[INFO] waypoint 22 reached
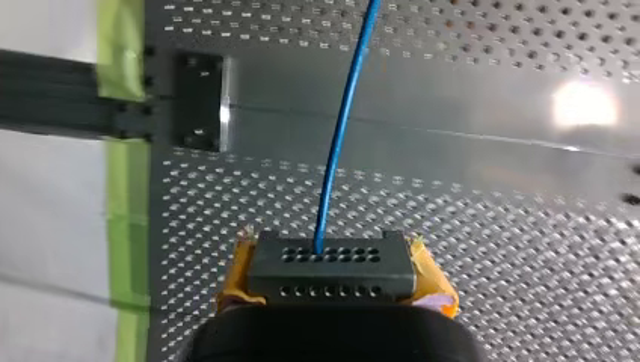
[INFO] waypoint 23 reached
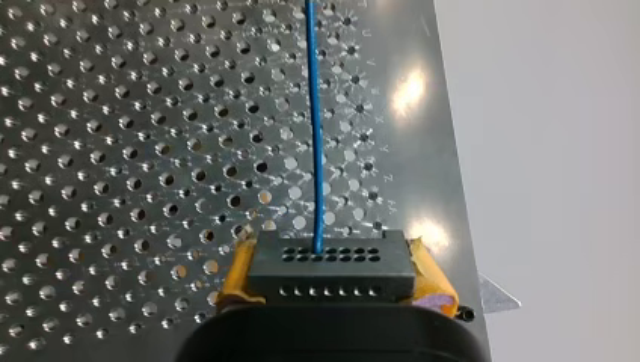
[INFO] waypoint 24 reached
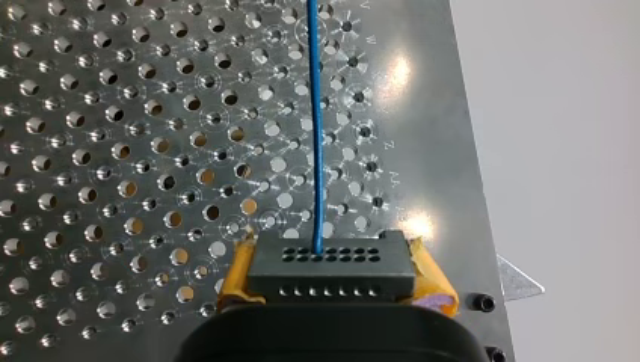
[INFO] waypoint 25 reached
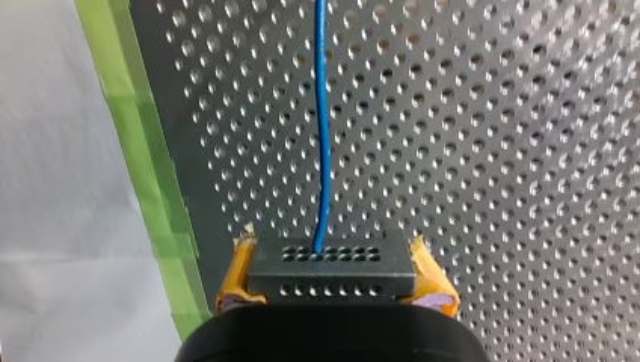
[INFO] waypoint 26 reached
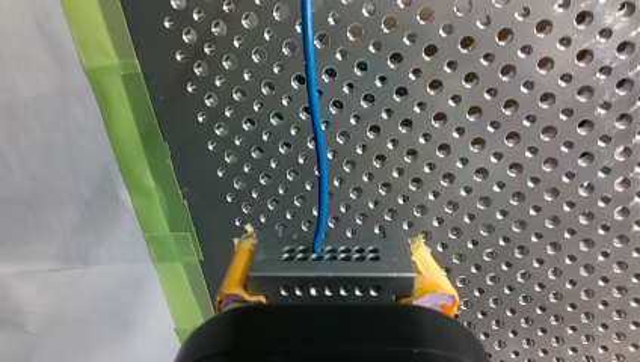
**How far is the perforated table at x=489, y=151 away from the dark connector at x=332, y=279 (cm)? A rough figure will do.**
20 cm.

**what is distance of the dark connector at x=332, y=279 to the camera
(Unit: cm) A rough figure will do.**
11 cm.

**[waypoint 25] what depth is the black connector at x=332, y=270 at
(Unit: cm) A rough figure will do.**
11 cm.

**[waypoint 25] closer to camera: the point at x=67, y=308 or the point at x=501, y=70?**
The point at x=501, y=70.

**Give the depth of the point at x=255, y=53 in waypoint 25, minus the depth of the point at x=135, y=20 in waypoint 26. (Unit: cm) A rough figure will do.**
5 cm.

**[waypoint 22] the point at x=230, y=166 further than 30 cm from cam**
Yes.

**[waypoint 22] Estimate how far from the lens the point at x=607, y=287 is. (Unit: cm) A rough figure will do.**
47 cm.

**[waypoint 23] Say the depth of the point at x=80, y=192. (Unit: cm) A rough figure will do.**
29 cm.

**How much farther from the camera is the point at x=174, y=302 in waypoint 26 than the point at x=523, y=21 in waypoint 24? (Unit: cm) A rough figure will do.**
9 cm.

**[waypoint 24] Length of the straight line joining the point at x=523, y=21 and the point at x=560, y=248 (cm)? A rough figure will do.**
14 cm.

